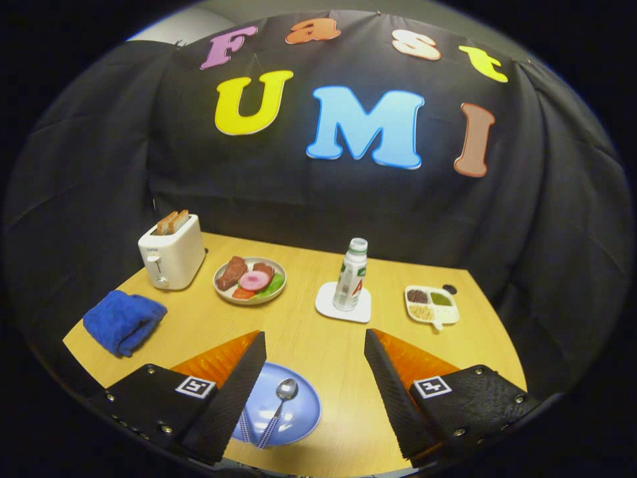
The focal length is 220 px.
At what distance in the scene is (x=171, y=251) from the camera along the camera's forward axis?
17.48 inches

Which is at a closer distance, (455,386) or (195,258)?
(455,386)

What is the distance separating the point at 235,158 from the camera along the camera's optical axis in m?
0.636

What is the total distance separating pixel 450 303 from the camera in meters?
0.524

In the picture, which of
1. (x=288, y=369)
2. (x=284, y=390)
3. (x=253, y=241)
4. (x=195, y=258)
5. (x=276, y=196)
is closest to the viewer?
(x=284, y=390)

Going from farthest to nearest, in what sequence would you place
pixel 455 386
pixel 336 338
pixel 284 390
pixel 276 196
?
pixel 276 196, pixel 336 338, pixel 284 390, pixel 455 386

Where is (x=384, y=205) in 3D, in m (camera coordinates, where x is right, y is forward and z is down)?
(0.200, 0.635, -0.118)

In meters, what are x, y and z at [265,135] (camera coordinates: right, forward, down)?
(-0.163, 0.584, -0.364)

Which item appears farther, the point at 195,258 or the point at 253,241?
the point at 253,241

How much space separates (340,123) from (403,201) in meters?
0.322

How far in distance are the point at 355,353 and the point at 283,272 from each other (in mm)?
329

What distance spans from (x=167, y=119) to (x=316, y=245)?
0.849 metres

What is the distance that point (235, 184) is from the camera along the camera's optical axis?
684mm

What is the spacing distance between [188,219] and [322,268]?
46.0cm

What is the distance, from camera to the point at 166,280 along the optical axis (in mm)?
461

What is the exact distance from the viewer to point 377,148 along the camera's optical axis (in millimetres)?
550

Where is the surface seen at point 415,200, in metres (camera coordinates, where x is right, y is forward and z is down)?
(0.295, 0.608, -0.136)

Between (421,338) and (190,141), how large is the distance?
3.297 ft

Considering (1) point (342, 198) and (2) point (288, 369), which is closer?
(2) point (288, 369)

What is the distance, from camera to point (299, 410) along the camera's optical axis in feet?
0.780

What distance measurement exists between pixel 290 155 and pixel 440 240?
57.7 centimetres

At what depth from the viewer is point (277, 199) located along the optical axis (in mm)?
687

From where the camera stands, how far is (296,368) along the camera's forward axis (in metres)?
0.334
